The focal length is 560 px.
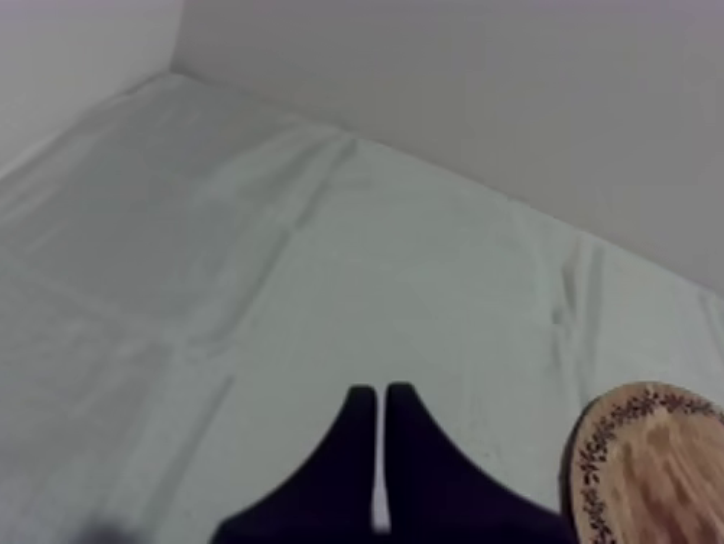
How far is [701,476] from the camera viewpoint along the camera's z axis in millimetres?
353

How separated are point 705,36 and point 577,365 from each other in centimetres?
38.8

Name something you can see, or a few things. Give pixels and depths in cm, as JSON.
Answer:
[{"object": "board", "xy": [692, 470], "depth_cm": 35.6}]

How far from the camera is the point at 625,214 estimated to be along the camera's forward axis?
613 mm

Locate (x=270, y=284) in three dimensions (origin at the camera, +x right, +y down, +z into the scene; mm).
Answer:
(-68, 9, 418)

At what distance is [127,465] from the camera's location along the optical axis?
275mm

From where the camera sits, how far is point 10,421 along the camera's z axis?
0.27 m

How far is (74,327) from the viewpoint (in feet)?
1.11

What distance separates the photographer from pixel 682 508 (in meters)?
0.32

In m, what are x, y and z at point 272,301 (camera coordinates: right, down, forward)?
(-0.065, 0.022, 0.405)

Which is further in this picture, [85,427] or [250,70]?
[250,70]

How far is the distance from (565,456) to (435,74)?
0.43 m

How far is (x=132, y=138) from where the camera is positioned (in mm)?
532

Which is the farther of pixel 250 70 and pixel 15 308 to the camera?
pixel 250 70

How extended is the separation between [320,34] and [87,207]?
1.118 ft

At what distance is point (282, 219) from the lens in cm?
48.7

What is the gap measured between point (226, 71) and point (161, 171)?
0.754ft

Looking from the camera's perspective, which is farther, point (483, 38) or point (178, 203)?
point (483, 38)
